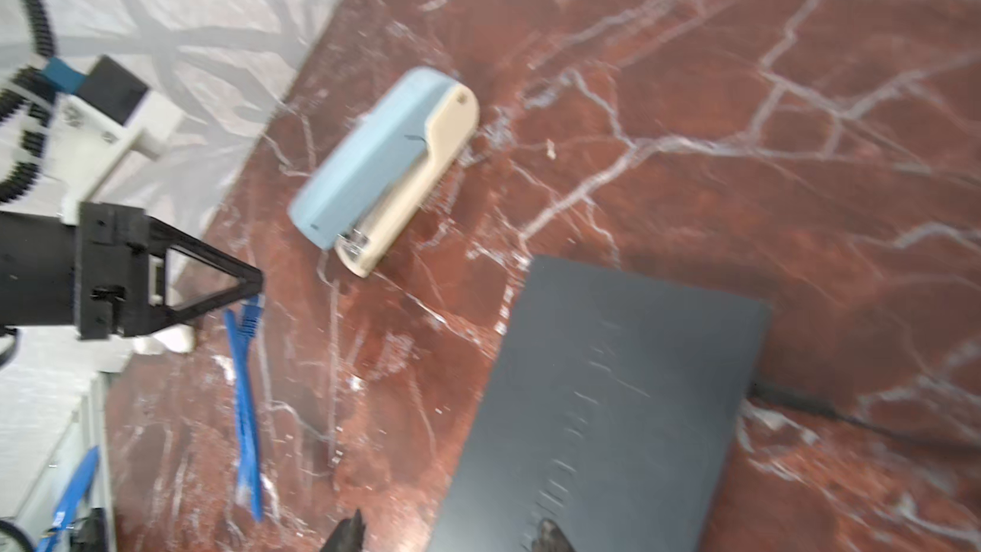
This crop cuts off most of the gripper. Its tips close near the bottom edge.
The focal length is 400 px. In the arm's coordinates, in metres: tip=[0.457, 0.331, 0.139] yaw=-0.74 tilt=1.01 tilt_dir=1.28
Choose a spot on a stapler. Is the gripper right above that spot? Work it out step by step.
Stapler: pixel (358, 199)
Going straight down, the gripper lands at: (569, 514)
Gap right in the image: about -0.118 m
Gap up in the image: about 0.186 m
Image right, in the arm's axes = (cos(yaw), sin(yaw)) = (cos(-0.74), sin(-0.74)) = (0.738, -0.674)
Image up, in the arm's axes = (-sin(yaw), cos(yaw)) = (0.674, 0.738)
Move = gap right * image right + gap up * image up = -0.118 * (0.738, -0.674) + 0.186 * (0.674, 0.738) = (0.038, 0.217) m
Target = tip + move = (0.457, 0.331) + (0.038, 0.217) = (0.495, 0.548) m
Length of the move = sqrt(0.038^2 + 0.217^2) = 0.220 m
Lined up (within 0.02 m)? 0.220 >= 0.02, so no
